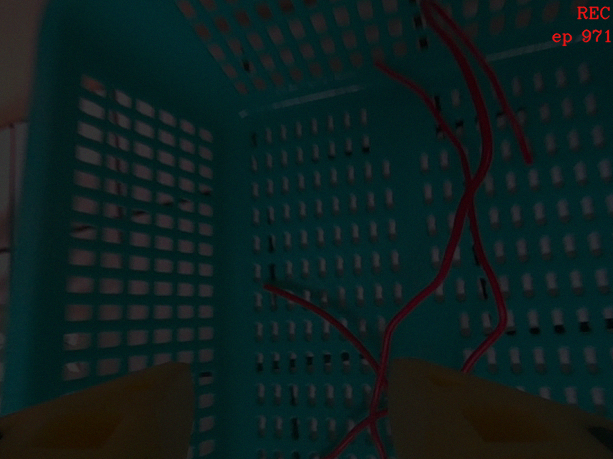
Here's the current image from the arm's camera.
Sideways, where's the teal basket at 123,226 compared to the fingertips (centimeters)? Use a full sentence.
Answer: To line the gripper up with the teal basket at 123,226, it needs to move 7.0 cm to the left.
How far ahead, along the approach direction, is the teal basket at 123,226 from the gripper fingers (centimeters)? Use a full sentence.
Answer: The gripper's remaining advance to be level with the teal basket at 123,226 is 10.3 cm.
